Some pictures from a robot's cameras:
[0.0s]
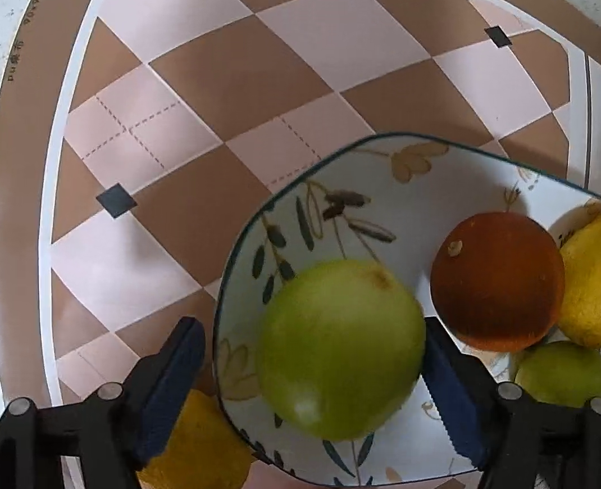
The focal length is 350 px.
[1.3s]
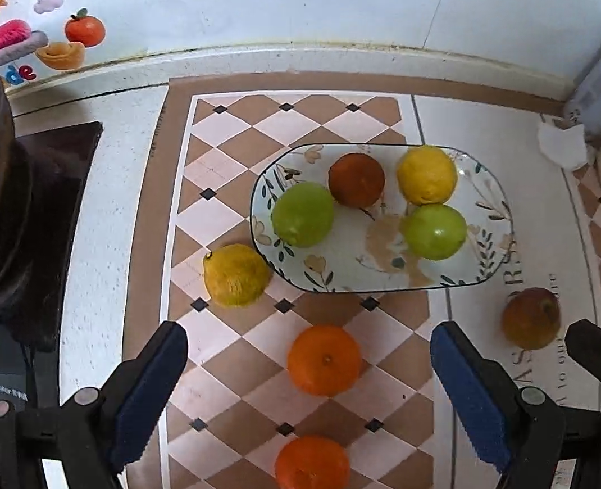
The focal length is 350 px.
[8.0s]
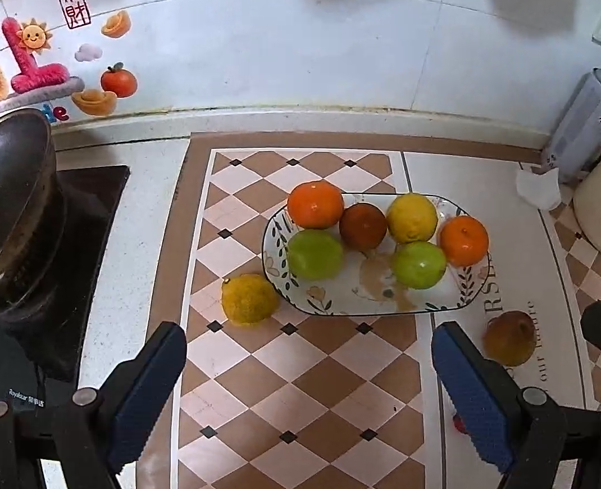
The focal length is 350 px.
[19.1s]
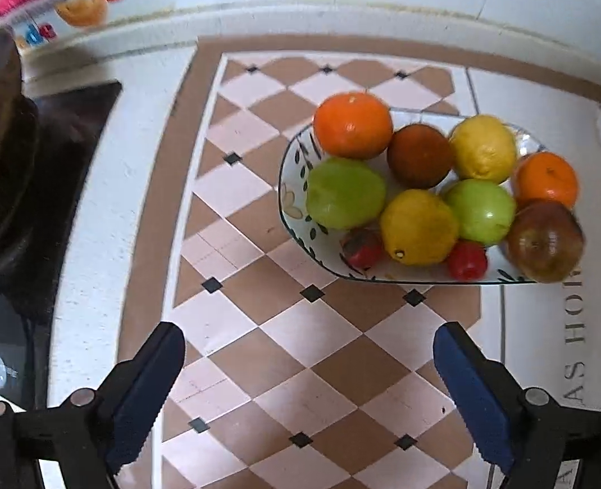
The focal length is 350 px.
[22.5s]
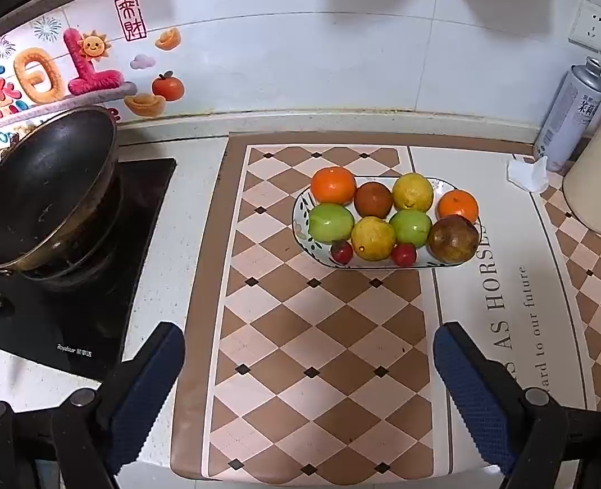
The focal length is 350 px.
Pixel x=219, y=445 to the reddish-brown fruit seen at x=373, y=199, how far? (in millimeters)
377 mm
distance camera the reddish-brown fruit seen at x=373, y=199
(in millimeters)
463 mm
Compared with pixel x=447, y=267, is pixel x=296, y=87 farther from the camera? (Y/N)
Y
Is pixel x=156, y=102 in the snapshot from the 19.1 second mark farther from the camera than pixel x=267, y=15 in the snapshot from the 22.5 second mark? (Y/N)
N
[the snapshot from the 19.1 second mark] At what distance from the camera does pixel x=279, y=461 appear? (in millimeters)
239 mm
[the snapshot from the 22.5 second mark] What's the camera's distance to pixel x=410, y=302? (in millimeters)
440 mm
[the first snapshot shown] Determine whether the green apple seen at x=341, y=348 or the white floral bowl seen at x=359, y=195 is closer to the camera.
the green apple
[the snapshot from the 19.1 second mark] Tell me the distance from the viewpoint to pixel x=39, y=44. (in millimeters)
351 mm
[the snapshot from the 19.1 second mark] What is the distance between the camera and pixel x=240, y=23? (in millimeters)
351 mm
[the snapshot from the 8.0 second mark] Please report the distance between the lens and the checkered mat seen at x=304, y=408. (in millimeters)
336 mm
